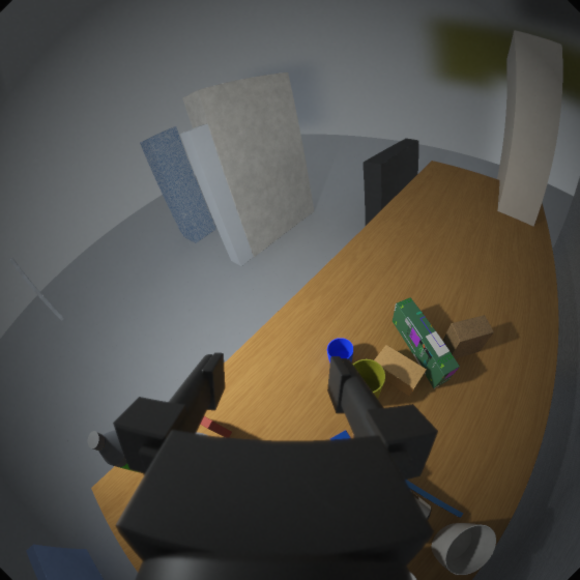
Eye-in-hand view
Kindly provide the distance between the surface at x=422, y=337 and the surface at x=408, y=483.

approx. 244 mm

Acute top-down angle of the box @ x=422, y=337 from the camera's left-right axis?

approx. 75 degrees

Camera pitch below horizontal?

approx. 45 degrees

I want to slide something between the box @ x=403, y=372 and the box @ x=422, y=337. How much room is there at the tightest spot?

approx. 10 mm

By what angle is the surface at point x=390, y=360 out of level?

approx. 0 degrees

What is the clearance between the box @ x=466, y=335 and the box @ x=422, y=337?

approx. 22 mm

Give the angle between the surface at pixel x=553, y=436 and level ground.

approx. 90 degrees

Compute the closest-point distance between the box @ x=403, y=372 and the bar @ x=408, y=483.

approx. 132 mm

